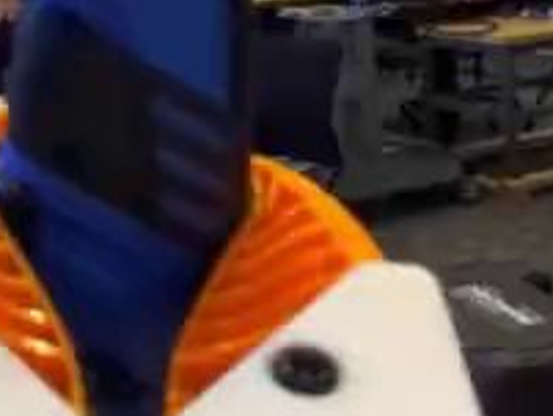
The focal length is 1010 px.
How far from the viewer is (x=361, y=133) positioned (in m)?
4.452

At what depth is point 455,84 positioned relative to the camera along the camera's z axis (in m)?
5.138

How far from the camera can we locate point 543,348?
2.708 feet

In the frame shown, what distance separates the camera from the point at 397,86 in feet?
17.786

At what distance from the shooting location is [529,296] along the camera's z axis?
0.920 meters

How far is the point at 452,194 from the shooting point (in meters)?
4.552

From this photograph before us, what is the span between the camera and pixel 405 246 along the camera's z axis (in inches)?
155.54

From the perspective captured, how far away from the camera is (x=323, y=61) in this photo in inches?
127.63
